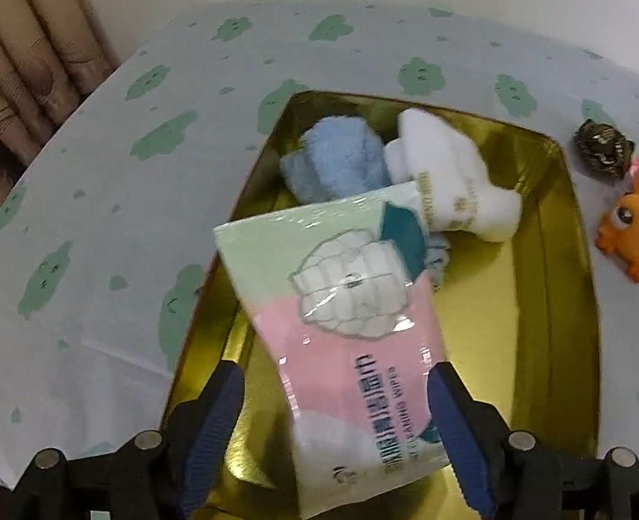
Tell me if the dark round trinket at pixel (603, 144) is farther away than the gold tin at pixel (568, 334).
Yes
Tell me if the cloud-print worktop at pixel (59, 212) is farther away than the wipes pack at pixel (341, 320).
Yes
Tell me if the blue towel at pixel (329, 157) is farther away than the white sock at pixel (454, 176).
Yes
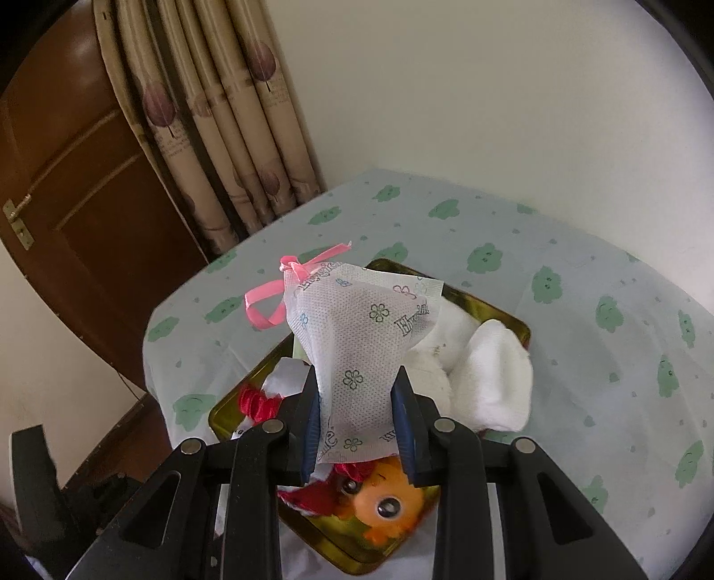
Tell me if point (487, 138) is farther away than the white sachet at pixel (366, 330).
Yes
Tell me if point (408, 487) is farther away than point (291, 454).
Yes
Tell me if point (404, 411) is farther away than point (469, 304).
No
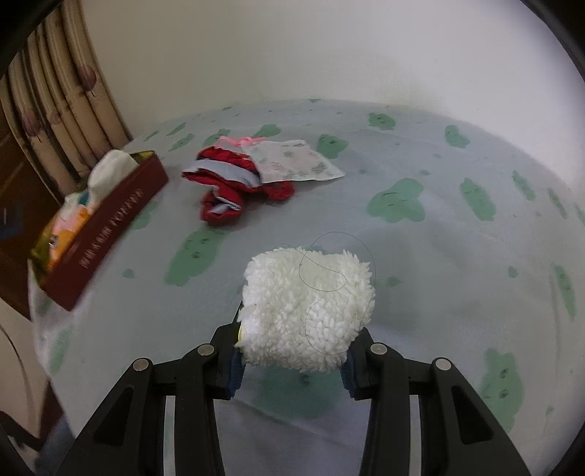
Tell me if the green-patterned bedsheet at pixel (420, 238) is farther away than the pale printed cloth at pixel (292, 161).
No
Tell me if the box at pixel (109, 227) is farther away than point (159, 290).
Yes
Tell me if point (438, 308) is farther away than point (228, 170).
No
